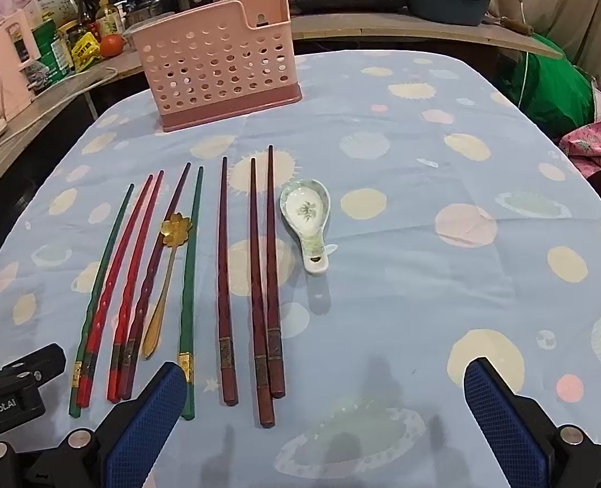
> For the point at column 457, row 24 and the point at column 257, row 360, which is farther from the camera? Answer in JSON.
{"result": "point at column 457, row 24"}
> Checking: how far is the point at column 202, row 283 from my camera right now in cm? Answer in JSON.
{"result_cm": 22.9}
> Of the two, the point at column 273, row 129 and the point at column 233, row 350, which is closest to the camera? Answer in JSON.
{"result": "point at column 233, row 350"}
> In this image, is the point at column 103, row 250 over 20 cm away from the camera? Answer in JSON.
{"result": true}
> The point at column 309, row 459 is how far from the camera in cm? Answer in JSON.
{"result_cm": 14.3}
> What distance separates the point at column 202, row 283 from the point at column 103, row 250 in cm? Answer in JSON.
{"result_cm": 12.0}
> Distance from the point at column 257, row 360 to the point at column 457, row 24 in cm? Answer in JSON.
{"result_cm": 85.0}
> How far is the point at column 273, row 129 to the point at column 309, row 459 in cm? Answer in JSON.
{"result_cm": 31.6}
